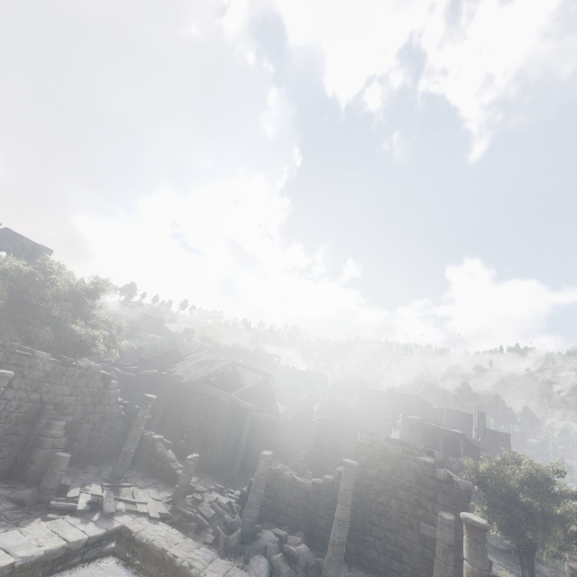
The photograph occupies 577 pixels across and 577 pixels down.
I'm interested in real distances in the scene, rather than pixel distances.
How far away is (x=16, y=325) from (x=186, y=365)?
14.4 m

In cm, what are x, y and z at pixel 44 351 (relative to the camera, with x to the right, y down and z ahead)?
(-1643, 422, 1944)

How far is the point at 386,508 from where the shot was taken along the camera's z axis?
12617 millimetres

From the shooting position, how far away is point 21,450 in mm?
11805

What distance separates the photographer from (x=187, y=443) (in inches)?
937

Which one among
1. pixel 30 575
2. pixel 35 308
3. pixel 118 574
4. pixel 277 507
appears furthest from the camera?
pixel 35 308

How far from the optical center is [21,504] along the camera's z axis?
9797 mm

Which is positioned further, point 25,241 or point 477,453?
point 477,453

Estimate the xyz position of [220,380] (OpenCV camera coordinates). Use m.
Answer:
(-8.24, 11.08, 34.94)

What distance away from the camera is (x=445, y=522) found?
993cm

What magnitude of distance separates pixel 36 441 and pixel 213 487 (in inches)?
320

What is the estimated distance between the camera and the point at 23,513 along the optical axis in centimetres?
938

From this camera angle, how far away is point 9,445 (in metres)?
11.5

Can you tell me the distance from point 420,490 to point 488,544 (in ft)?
78.0

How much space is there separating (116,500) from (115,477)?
2679mm

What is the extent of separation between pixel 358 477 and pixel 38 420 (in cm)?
1419

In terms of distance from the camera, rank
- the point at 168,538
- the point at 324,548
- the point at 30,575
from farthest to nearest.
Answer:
1. the point at 324,548
2. the point at 168,538
3. the point at 30,575

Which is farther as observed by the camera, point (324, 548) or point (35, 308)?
point (35, 308)

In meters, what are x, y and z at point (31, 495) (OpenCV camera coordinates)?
(-8.95, 7.19, 10.03)

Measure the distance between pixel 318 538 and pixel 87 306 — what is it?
25831mm

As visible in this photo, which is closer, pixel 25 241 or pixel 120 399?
pixel 120 399

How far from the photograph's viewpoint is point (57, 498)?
10.3 metres

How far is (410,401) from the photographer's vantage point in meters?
50.6
